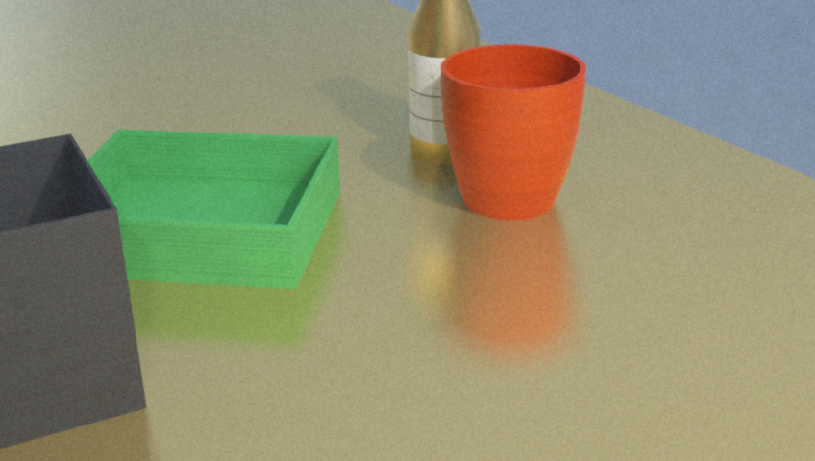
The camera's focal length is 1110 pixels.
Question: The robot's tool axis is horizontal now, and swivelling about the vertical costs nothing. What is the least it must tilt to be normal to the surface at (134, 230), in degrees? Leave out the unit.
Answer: 0

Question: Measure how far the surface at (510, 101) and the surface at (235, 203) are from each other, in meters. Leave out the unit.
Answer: 0.181

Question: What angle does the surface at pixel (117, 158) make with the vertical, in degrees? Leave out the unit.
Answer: 0

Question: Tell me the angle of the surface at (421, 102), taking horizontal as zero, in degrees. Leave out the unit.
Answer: 90

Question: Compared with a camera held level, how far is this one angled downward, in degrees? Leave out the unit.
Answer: 27

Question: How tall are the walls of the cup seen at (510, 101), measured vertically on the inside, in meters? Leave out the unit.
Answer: 0.076

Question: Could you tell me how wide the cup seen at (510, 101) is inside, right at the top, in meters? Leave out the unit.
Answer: 0.076

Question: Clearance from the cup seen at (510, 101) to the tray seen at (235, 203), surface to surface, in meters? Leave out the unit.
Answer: 0.066

